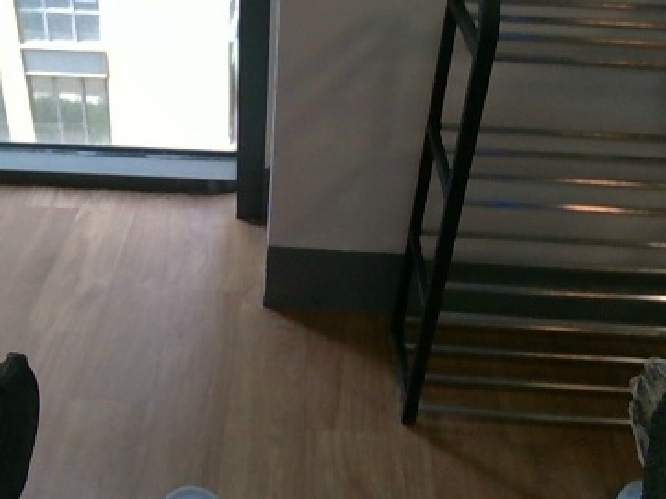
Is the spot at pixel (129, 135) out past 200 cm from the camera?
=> Nope
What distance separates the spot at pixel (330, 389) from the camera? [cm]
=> 89.8 cm
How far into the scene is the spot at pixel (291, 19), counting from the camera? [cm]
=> 77.6 cm
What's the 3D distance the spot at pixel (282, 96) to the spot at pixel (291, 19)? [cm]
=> 9.1 cm
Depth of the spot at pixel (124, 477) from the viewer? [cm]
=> 77.9 cm
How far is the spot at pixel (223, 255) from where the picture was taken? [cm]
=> 112.0 cm
